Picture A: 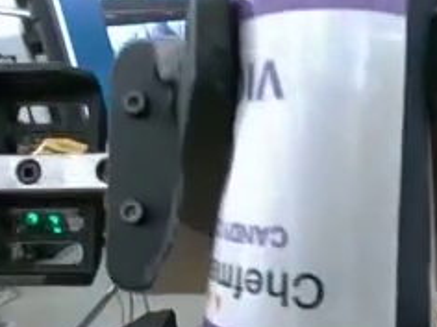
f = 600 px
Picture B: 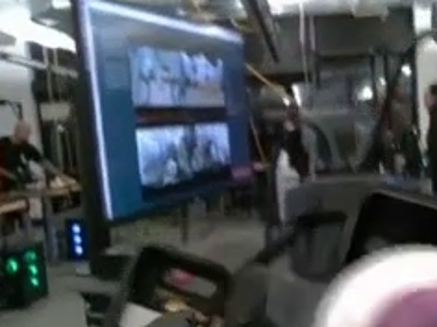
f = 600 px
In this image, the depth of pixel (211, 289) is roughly 22.6 cm.
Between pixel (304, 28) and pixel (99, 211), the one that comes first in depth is pixel (99, 211).
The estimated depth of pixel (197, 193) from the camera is 137.7 cm.
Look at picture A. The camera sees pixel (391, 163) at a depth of 8.4 cm.
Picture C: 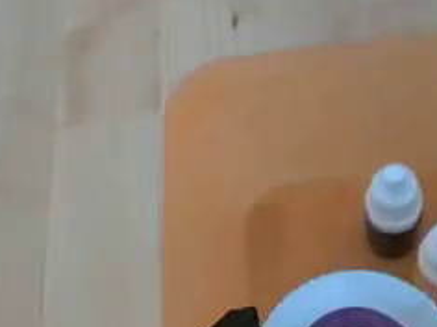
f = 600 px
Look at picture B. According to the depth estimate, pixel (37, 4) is 538.9 cm from the camera.
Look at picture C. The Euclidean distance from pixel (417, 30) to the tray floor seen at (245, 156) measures 8.7 cm.
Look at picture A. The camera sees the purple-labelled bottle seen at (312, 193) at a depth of 8.2 cm.
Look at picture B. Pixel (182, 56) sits 134.9 cm from the camera.
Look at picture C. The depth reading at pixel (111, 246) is 23.1 cm.
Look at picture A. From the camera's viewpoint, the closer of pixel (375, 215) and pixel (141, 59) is pixel (375, 215).
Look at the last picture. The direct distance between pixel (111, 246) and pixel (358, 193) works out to 9.4 cm.
